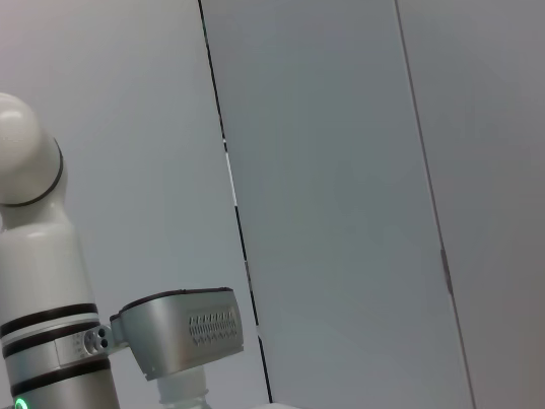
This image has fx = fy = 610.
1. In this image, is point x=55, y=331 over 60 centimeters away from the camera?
no
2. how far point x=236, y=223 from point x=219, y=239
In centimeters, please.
Measured in 3D, the distance from point x=236, y=223 to point x=219, y=239 is 4.0 centimeters.
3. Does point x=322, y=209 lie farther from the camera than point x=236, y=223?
no
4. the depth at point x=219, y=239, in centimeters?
The photo places point x=219, y=239 at a depth of 97.9 centimeters.
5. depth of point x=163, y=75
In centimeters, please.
Judging by eye, point x=163, y=75 is 97.5 centimeters from the camera.
